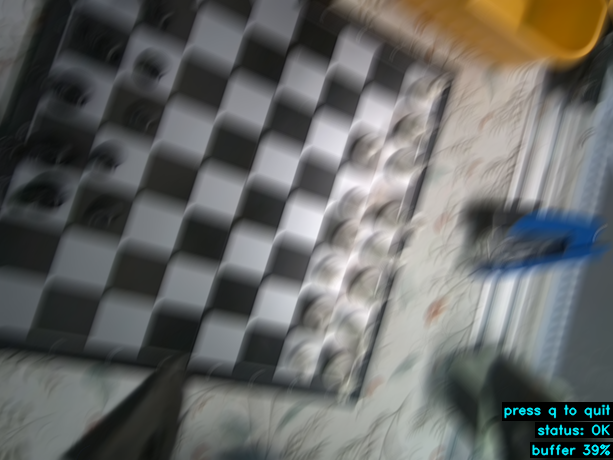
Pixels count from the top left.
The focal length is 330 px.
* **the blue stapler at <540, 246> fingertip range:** 310 millimeters
